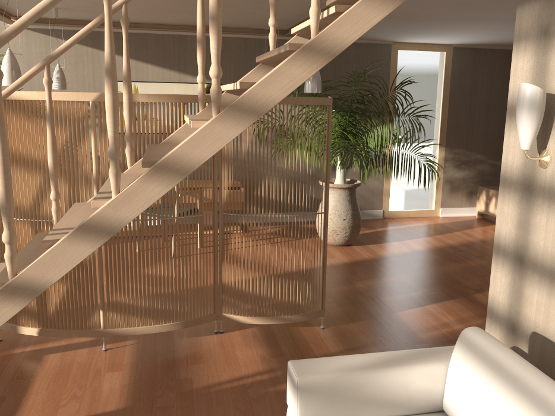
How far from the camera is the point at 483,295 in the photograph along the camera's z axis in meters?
4.51

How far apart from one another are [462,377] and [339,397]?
480 mm

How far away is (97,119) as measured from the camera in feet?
21.0

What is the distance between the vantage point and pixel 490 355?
1.93 m

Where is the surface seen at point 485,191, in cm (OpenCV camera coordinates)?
(292, -22, 733)

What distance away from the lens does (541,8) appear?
87.4 inches

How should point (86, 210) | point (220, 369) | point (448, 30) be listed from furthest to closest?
point (448, 30) > point (220, 369) > point (86, 210)

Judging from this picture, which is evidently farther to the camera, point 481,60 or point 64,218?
point 481,60

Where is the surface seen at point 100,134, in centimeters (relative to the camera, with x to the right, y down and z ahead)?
(-106, -44, 317)

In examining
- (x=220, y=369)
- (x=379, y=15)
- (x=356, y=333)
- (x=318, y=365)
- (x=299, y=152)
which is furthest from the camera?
(x=299, y=152)

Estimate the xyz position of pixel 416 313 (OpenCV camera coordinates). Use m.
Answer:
(1.09, 0.82, 4.12)

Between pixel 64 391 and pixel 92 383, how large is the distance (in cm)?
15

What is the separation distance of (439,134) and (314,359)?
19.2 feet

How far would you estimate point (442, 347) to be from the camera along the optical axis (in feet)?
7.50

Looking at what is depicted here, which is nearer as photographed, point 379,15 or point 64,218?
point 379,15

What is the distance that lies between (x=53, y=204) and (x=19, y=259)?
0.57 meters

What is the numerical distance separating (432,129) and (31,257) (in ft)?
19.6

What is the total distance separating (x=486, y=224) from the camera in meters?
7.14

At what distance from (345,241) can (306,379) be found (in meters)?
3.89

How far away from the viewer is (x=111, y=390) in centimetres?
298

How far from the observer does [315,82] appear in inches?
163

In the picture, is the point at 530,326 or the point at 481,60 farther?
the point at 481,60

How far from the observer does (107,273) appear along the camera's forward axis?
335 cm
